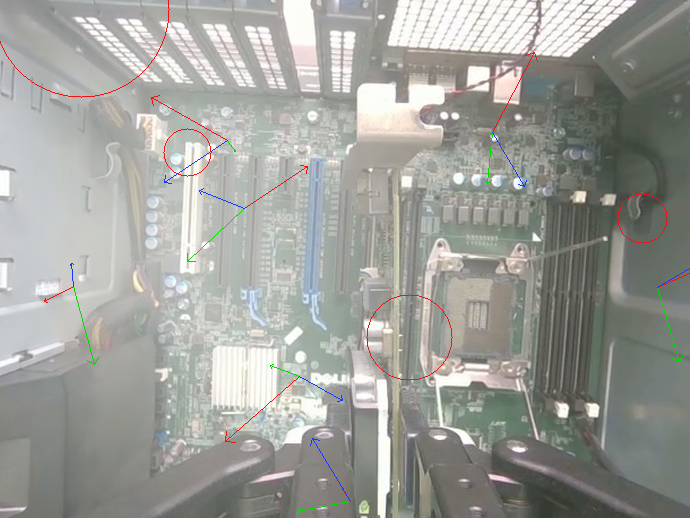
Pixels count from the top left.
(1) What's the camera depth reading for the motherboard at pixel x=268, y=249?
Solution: 305 millimeters
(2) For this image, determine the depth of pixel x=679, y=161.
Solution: 255 millimeters
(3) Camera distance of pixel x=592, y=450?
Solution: 288 millimeters
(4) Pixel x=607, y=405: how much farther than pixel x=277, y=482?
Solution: 210 millimeters
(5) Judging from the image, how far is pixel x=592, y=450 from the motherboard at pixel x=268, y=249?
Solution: 253 millimeters
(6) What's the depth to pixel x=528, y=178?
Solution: 308 millimeters
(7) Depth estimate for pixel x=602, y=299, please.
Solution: 311 millimeters
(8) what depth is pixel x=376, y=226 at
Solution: 297 millimeters
